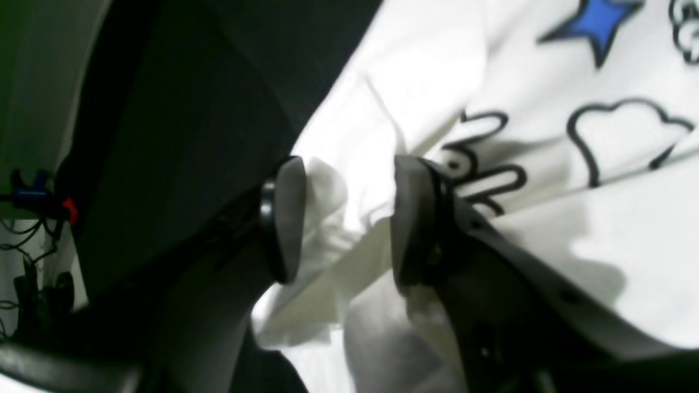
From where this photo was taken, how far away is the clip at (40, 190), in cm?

51.1 cm

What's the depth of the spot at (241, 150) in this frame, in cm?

25.3 cm

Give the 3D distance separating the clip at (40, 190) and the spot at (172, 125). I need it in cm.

40.2 cm

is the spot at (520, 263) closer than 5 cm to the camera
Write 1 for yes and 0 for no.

0

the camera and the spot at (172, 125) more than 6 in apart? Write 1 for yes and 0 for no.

1

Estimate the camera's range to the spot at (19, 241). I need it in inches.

27.0 in

